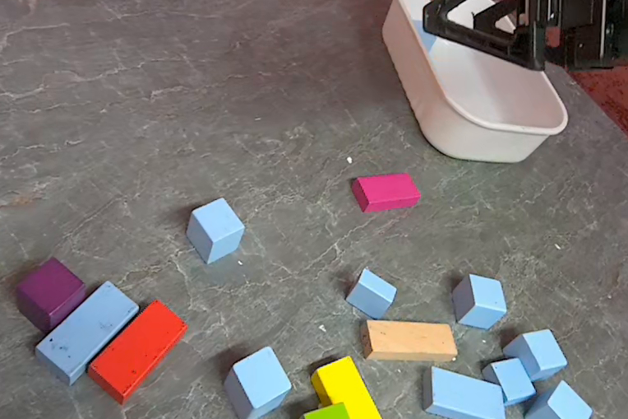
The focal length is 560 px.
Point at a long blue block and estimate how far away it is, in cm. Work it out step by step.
Pixel: (462, 398)
Opposite edges: (423, 387), (504, 410)
Size in pixels = sqrt((504 - 423)^2 + (410 - 387)^2) = 84 px
Real size: about 6.6 cm
Depth = focal length * real size / size in pixels = 560 * 6.6 / 84 = 44.0 cm
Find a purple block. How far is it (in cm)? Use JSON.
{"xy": [51, 292], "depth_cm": 34.7}
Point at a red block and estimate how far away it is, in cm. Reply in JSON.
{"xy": [154, 330], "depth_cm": 36.9}
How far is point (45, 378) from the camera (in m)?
0.344
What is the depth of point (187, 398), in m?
0.364
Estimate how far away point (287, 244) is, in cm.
46.3
